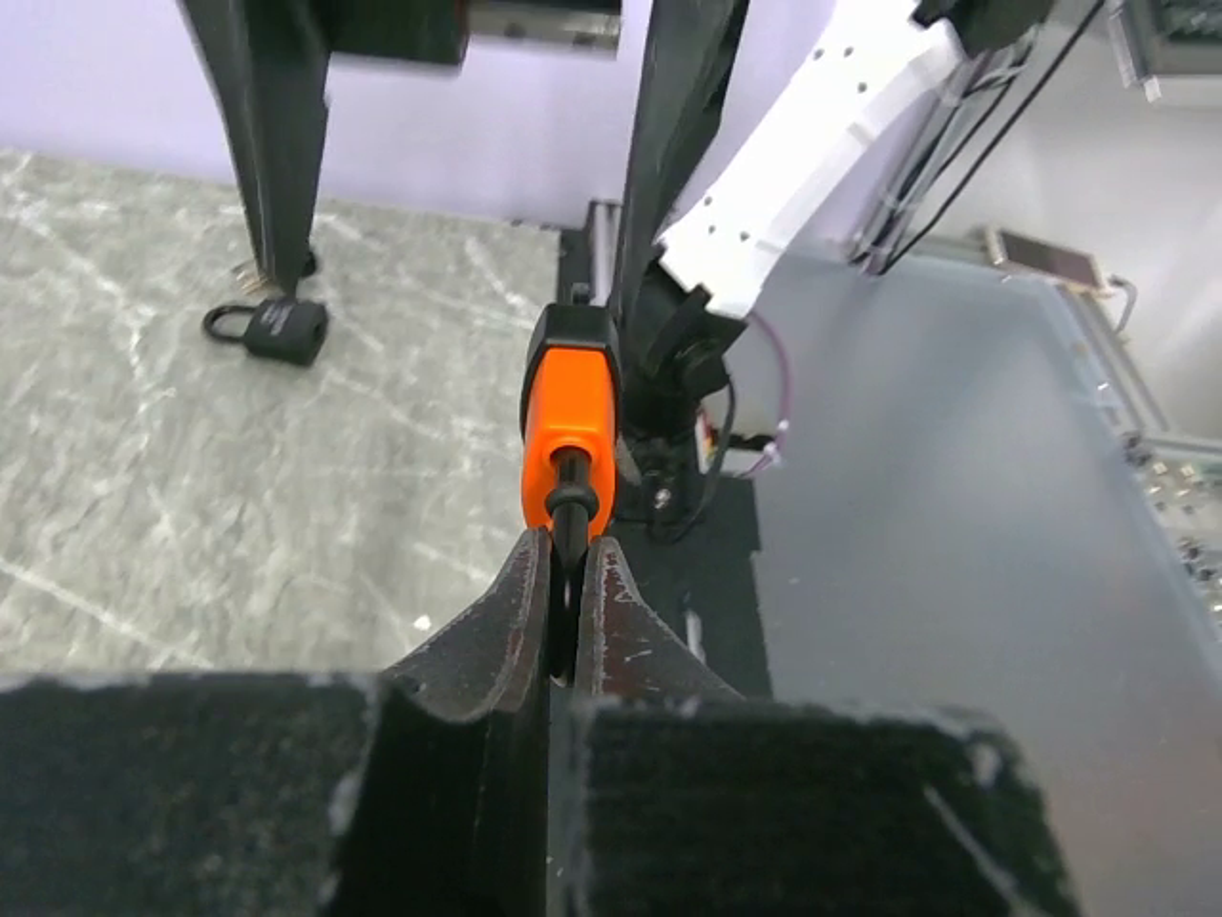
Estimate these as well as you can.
The overall length of the black padlock @ (287, 329) works out to 9.6 centimeters.
The scene depth at the black padlock @ (287, 329) is 56.5 centimeters.
